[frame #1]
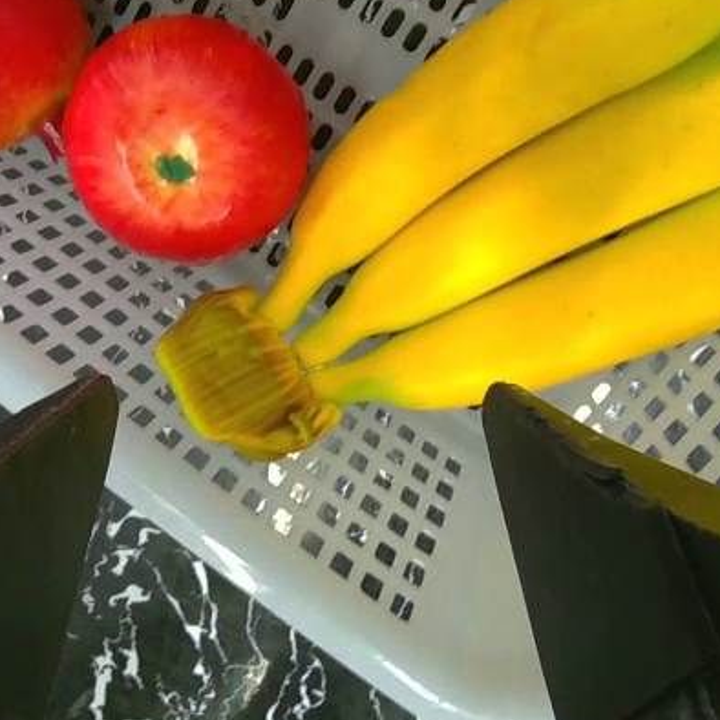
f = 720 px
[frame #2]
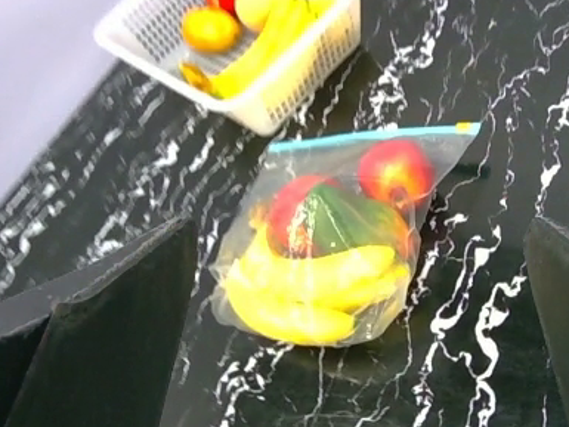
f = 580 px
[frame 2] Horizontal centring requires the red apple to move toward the left.
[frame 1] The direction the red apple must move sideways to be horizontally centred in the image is right.
